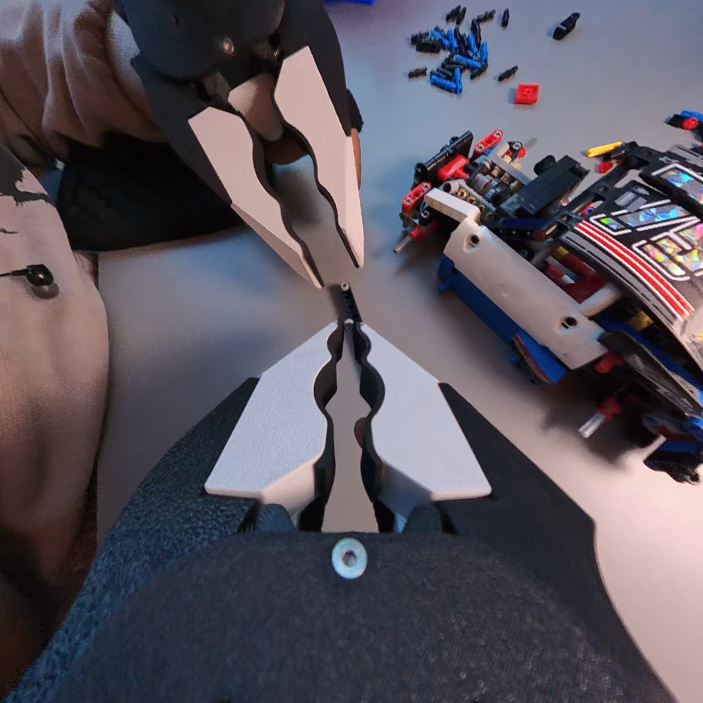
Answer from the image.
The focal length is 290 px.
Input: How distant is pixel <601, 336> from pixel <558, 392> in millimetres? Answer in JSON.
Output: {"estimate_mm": 56}
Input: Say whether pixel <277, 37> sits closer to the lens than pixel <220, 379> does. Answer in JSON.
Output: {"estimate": true}
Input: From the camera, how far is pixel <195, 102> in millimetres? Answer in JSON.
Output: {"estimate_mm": 143}
